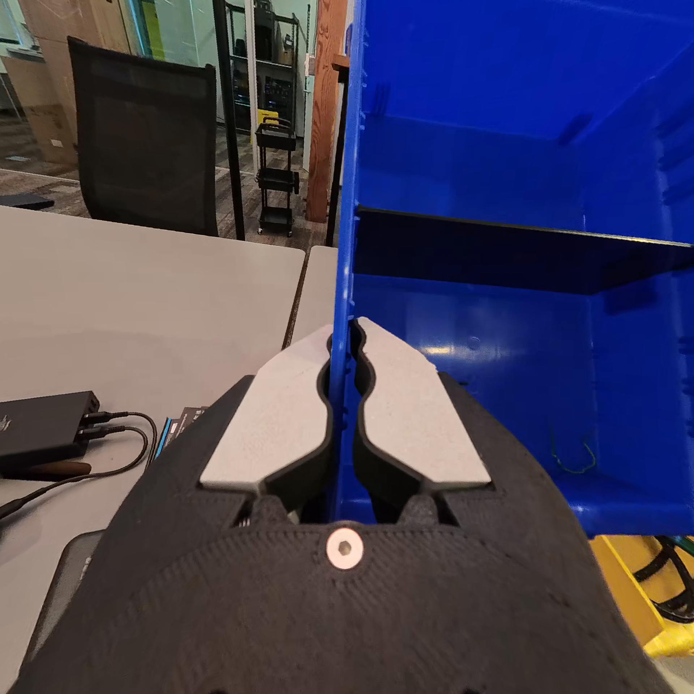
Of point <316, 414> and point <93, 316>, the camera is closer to point <316, 414>.
